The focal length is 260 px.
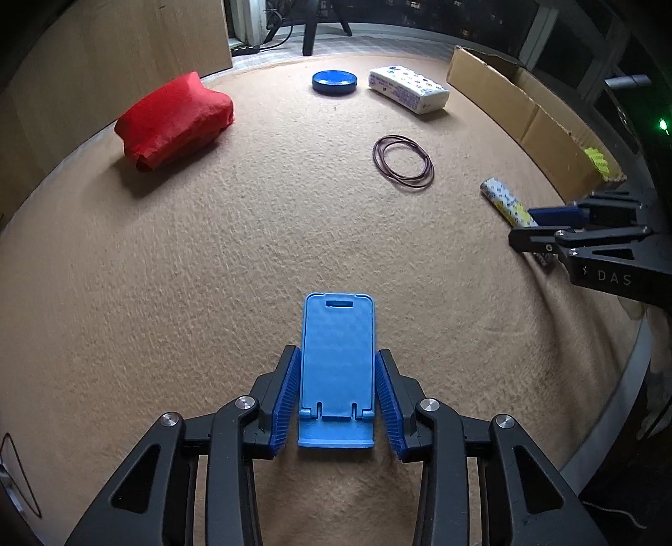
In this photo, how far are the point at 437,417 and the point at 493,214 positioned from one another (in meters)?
0.159

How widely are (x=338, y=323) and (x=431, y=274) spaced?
0.206 feet

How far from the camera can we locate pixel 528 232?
139 millimetres

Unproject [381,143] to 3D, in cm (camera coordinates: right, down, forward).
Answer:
(3.6, -11.3, 18.0)

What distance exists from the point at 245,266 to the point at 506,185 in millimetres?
218

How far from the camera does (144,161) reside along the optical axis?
13.8 centimetres

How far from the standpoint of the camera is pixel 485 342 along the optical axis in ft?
0.419

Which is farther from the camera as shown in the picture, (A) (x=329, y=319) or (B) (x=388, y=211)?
(B) (x=388, y=211)

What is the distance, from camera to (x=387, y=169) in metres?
0.169

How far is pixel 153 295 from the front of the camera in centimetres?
12.5

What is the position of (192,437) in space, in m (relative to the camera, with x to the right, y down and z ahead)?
(-0.046, 0.048, 0.062)

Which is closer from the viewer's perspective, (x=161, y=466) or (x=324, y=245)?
(x=161, y=466)

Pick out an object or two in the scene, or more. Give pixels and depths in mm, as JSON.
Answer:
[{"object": "blue phone stand", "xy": [338, 361], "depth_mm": 112}, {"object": "lighter", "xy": [504, 202], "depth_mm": 159}]

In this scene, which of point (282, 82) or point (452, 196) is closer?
point (452, 196)

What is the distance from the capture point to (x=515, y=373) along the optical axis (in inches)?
4.78

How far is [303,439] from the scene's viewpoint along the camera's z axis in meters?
0.098

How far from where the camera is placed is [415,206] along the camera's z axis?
0.158m

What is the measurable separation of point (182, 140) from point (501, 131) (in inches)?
12.87
